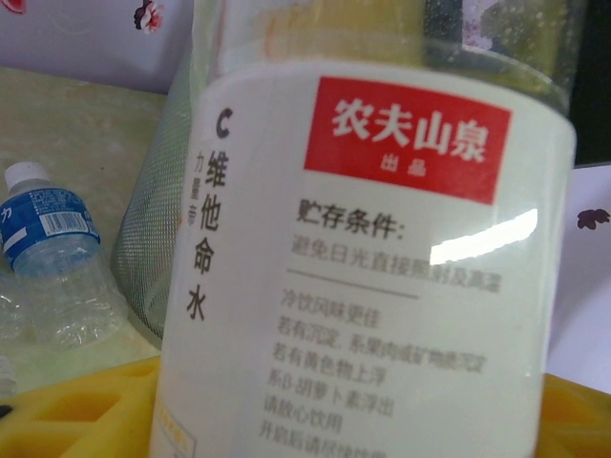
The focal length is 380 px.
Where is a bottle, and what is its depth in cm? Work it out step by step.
Position in the image: (77, 307)
Edges: (20, 163), (89, 342)
Size in the image = √((89 - 20)² + (342 - 163)²) = 192 px
Physical size ≈ 16.1 cm
Distance = focal length · physical size / size in the image = 380 · 16.1 / 192 = 31.9 cm
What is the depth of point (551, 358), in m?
0.641
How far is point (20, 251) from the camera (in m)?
0.273
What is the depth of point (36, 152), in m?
0.379
